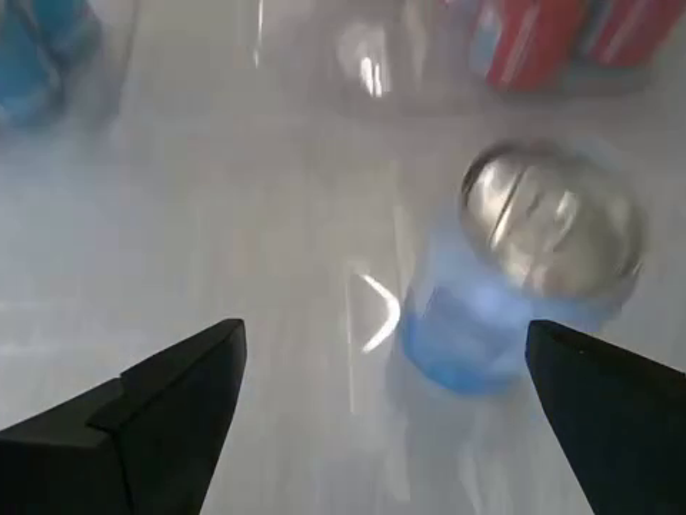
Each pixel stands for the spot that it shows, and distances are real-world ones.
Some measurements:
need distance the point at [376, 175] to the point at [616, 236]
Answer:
17.2 centimetres
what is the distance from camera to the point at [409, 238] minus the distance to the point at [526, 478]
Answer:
5.6 centimetres
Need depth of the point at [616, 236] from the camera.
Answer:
13.3 centimetres
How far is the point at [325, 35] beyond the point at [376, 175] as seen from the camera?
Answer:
5.4 centimetres
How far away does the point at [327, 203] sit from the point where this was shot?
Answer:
28.0 centimetres
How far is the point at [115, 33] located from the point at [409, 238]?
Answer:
27.1 centimetres
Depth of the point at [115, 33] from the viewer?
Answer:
34.6 centimetres
